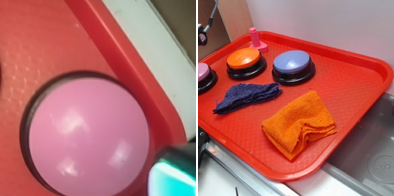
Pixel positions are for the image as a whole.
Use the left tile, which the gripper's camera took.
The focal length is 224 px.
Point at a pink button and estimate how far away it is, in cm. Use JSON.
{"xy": [88, 134], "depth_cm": 12.6}
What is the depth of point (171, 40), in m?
0.18
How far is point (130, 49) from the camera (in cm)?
15.1
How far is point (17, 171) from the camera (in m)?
0.16
